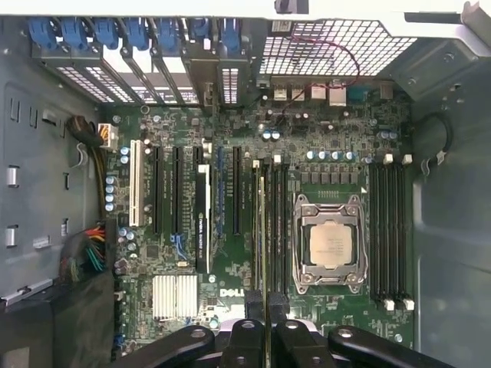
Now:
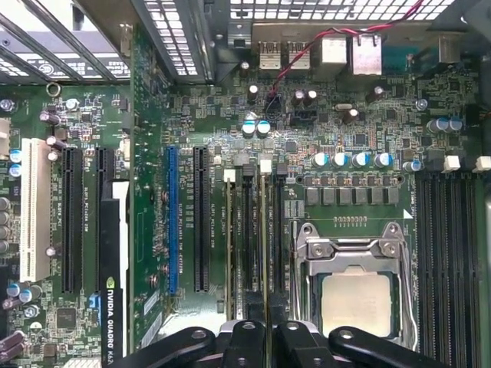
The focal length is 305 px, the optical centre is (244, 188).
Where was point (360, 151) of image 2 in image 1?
[335, 150]
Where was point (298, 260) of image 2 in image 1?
[296, 217]
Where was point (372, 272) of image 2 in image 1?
[341, 224]
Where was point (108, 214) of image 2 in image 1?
[200, 180]
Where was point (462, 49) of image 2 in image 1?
[396, 89]
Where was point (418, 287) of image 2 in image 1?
[369, 234]
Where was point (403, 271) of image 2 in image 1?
[360, 225]
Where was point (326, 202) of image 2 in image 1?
[313, 182]
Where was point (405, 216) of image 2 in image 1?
[362, 191]
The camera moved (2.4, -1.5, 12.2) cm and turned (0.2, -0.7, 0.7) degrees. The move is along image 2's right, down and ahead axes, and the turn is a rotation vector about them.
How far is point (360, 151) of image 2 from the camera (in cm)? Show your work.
Match in image 1: (335, 150)
Lens distortion: small
With the camera's turn undone = (335, 150) rotated by (-0.2, 0.7, -0.7) degrees = (339, 150)
Parallax in x = 339 - 360 = -21 px
Pixels from centre = 339 - 244 = 95 px
Depth = (focal length · move right - pixels from centre · move ahead) / parallax = (305 · 2.4 - 95 · 12.2) / (-21) = (732 - 1159) / (-21) = -427 / (-21) = 20.3 cm
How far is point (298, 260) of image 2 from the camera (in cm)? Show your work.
Match in image 1: (296, 217)
Lens distortion: small
With the camera's turn undone = (296, 217) rotated by (-0.2, 0.7, -0.7) degrees = (300, 217)
Parallax in y = 217 - 260 = -43 px
Pixels from centre = 217 - 188 = 29 px
Depth = (focal length · move down - pixels from centre · move ahead) / parallax = (305 · (-1.5) - 29 · 12.2) / (-43) = (-457.5 - 353.8) / (-43) = -811.3 / (-43) = 18.9 cm
